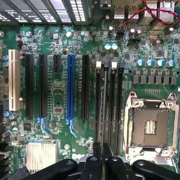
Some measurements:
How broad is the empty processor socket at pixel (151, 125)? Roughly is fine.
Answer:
About 48 millimetres.
